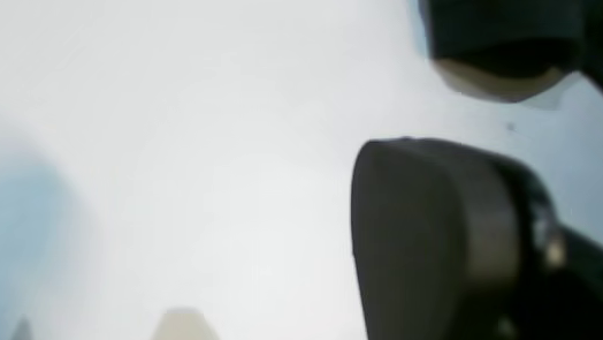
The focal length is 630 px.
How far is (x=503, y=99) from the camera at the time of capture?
227 mm

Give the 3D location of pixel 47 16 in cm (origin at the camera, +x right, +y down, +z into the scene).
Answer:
(-8.1, -5.0, 19.4)

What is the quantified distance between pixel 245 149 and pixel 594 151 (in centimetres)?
11.3

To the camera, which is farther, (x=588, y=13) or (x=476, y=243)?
(x=588, y=13)

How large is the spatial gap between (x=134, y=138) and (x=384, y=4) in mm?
98

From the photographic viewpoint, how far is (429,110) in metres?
0.219

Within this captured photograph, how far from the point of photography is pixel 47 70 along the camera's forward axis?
0.614 feet

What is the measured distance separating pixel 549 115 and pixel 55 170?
6.28 inches

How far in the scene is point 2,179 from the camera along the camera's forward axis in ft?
0.561

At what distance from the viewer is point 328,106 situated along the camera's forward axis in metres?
0.209

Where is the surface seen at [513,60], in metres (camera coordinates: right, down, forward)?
(0.067, -0.035, 0.234)

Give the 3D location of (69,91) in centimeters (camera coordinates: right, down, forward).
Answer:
(-7.2, -2.5, 18.7)

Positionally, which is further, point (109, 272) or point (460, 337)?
point (109, 272)

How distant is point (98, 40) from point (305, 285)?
10.0 centimetres

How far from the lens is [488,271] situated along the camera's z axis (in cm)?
6.9

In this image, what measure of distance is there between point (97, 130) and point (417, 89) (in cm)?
10.4

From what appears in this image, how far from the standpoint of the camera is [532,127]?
0.227m

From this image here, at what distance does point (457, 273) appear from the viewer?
0.071m

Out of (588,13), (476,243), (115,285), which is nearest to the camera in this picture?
(476,243)

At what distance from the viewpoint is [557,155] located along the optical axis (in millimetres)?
226

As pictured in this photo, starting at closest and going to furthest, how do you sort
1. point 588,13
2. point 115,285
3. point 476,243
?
point 476,243 → point 115,285 → point 588,13

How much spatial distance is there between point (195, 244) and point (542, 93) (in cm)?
12.7
